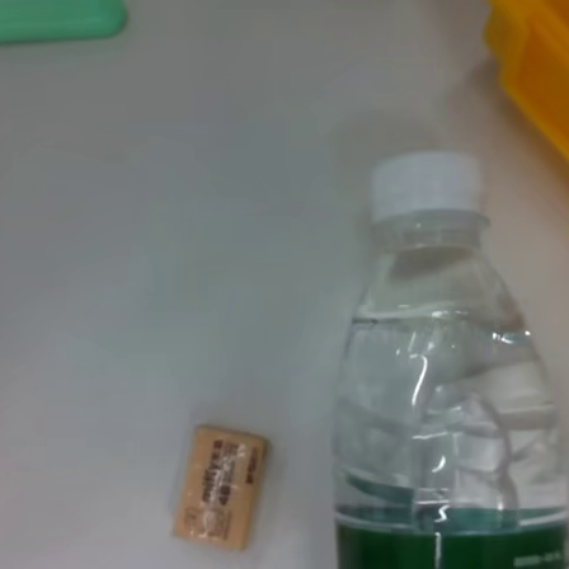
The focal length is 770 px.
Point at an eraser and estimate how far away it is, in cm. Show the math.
Location: (226, 464)
Endpoints: (208, 542), (233, 432)
Span in the image = sqrt((233 - 208)**2 + (542 - 432)**2) = 113 px
Actual span ~ 3.2 cm
Distance = focal length * actual span / span in the image = 770 * 3.2 / 113 = 21.8 cm
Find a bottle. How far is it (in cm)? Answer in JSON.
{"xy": [451, 483], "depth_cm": 18.6}
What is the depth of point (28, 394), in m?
0.246
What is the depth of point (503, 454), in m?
0.190
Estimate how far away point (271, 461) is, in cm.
23.7
